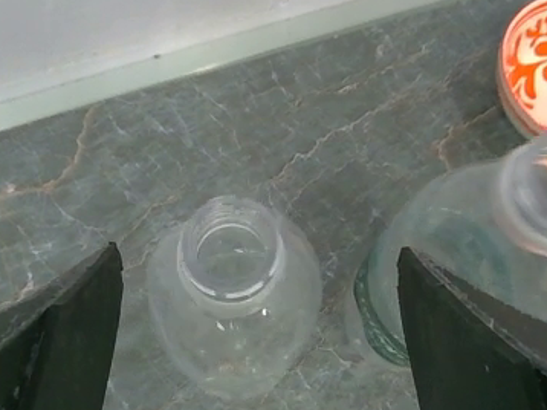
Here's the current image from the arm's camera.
In camera coordinates, the green label at x=515, y=233 has a depth of 159 mm.
Measured from the camera, pixel x=26, y=322 is 98 mm away.
Out of pixel x=103, y=294 and pixel x=281, y=22, closest to the camera is pixel x=103, y=294.
In camera coordinates, pixel x=144, y=17 has a depth of 395 mm.
Measured from the camera, pixel x=373, y=383 is 349 mm away.
The 3D distance between pixel x=26, y=322 and the green label at x=515, y=233 comes to 122 mm.
The distance of pixel x=144, y=17 from pixel x=373, y=383 is about 274 mm.
In camera coordinates, pixel x=0, y=37 has a depth of 363 mm.
